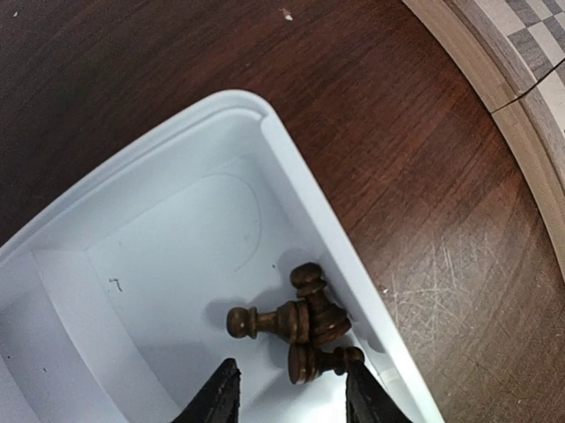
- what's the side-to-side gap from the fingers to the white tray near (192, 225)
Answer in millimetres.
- Approximately 37 mm left.
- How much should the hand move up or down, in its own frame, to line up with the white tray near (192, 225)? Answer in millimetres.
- Shift 42 mm up.
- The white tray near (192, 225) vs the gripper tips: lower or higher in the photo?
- In the photo, the white tray near (192, 225) appears higher than the gripper tips.
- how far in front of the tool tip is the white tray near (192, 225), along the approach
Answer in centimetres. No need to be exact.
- Around 3 cm to go.
